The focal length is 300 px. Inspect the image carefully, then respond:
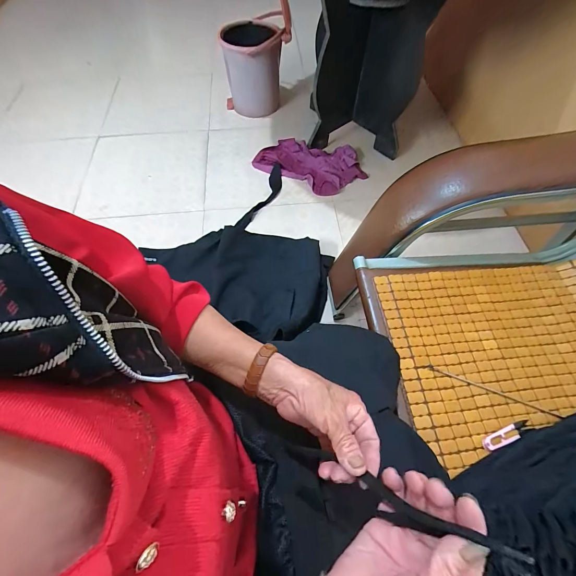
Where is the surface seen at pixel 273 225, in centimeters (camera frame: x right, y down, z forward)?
(-5.5, -23.1, 109.6)

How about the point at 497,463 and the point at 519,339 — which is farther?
the point at 519,339

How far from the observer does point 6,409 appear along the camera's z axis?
0.116 metres

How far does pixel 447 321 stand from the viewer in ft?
1.879

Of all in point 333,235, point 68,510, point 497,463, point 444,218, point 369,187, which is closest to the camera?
point 68,510

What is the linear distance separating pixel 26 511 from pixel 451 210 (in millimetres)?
633

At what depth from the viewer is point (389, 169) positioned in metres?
1.246

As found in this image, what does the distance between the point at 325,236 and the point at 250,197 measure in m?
0.372

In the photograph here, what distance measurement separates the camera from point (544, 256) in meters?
0.664

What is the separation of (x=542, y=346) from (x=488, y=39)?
1.252 metres

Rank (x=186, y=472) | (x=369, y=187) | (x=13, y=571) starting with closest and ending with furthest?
1. (x=13, y=571)
2. (x=186, y=472)
3. (x=369, y=187)

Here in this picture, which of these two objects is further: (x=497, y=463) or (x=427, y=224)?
(x=427, y=224)

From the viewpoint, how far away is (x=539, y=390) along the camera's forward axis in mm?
522

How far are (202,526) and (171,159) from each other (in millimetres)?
1390

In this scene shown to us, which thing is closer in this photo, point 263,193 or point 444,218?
point 444,218

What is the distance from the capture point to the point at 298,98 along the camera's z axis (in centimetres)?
144.6

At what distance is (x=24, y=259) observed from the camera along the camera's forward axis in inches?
5.17

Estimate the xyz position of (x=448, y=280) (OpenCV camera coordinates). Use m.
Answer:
(0.332, -0.015, 0.612)

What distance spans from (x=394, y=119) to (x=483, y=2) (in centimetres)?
56.6

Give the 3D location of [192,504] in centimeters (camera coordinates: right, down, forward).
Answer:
(-5.8, 13.2, 18.1)

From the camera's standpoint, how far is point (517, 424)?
489 millimetres

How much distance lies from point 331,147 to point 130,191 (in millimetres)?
887

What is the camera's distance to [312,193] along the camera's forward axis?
3.934ft
